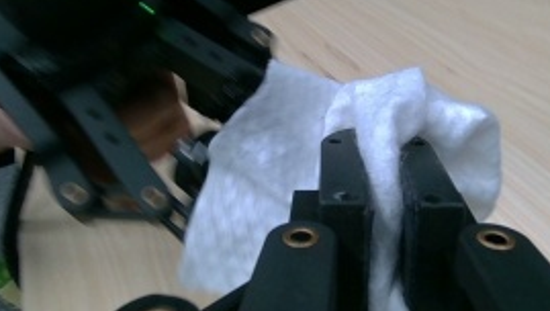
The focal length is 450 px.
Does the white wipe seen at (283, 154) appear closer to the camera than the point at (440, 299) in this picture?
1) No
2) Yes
1
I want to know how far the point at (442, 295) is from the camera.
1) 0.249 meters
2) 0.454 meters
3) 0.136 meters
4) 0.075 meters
4
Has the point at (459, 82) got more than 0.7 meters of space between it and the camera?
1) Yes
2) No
2
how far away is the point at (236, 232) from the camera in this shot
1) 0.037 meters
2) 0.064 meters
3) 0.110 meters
3
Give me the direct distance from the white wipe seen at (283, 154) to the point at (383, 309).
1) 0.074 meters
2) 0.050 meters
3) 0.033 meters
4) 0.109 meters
2
